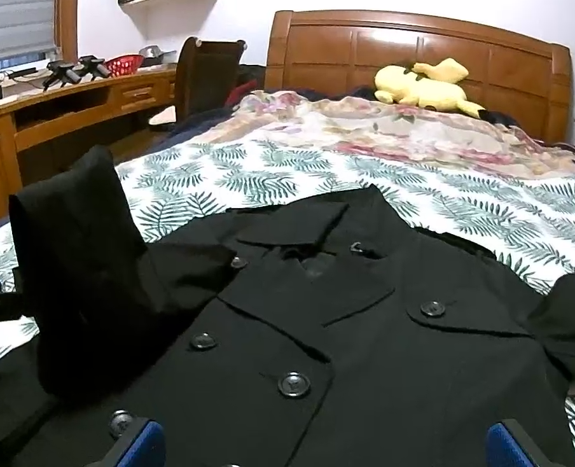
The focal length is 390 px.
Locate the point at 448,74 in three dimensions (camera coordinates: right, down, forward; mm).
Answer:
(684, -738, 1607)

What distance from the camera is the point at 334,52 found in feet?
5.975

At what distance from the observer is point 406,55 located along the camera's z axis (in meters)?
1.725

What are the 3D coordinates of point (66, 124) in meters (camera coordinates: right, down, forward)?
(-0.830, -0.445, 1.328)

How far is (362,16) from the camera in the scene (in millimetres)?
1745

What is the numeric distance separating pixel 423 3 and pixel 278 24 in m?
0.714

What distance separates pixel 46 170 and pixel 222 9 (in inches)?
48.84

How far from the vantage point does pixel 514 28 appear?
1.563 meters

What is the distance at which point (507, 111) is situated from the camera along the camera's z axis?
166.2cm

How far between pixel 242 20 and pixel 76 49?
33.63 inches

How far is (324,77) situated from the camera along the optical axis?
1863mm

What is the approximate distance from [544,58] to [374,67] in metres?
0.847

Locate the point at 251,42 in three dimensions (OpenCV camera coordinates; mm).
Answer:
(-204, -1020, 1966)

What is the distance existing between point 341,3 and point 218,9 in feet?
2.111

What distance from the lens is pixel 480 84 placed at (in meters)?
1.664

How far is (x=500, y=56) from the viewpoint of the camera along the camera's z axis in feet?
5.253

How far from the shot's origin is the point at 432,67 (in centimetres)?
165.0
